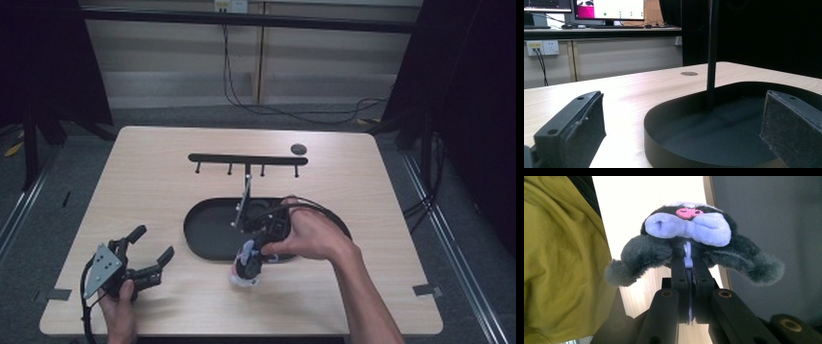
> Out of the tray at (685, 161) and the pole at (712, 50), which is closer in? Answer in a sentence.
Of the tray at (685, 161) and the pole at (712, 50), the one in front from the camera's view is the tray.
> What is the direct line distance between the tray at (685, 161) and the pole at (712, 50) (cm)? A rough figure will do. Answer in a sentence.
The tray at (685, 161) and the pole at (712, 50) sit about 19 cm from each other.
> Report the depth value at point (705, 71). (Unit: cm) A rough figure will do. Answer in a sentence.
Relative to the camera, point (705, 71) sits at a depth of 63 cm.
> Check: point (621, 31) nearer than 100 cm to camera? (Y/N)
N
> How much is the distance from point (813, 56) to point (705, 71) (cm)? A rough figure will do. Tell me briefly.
The distance of point (813, 56) from point (705, 71) is about 65 cm.
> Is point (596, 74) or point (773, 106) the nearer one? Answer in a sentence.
Comparing point (596, 74) with point (773, 106), the nearer to the camera is point (773, 106).
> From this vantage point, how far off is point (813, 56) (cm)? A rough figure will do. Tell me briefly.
The distance from the camera to point (813, 56) is 98 cm.
